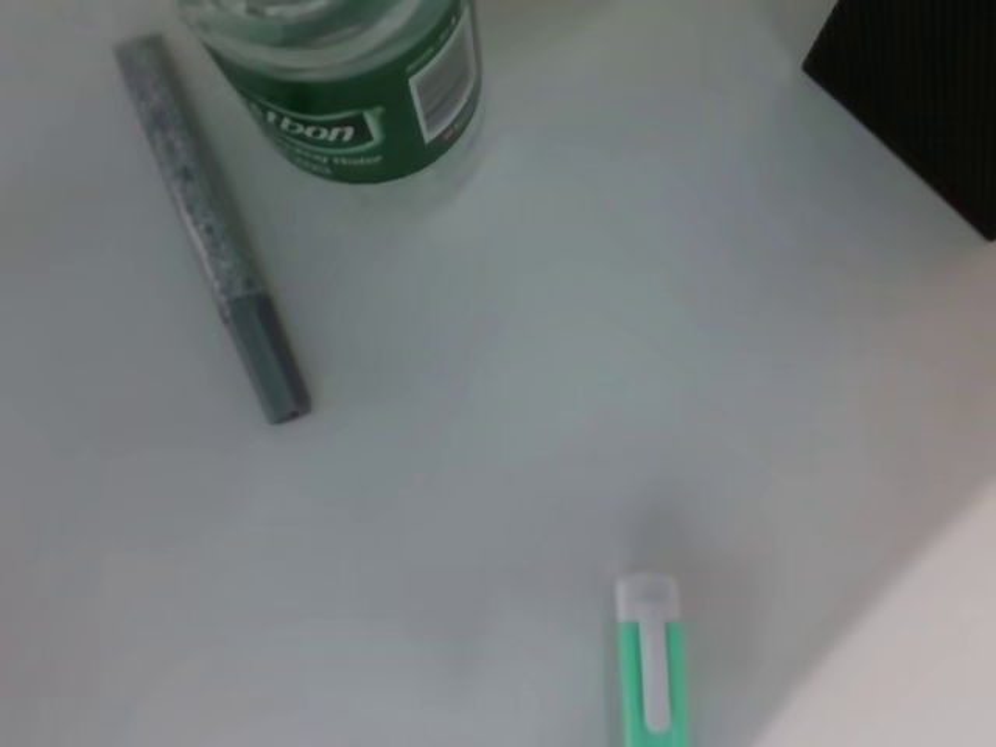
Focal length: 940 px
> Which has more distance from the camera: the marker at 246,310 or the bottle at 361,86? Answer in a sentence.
Of the bottle at 361,86 and the marker at 246,310, the camera is farther from the marker.
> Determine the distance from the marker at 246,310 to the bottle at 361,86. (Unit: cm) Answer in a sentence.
The marker at 246,310 and the bottle at 361,86 sit about 8.0 cm from each other.
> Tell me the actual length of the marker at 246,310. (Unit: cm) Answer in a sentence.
Measured end to end, the marker at 246,310 is approximately 11.1 cm.
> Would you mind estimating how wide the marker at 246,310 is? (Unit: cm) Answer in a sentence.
For the marker at 246,310, the width is 1.2 cm.
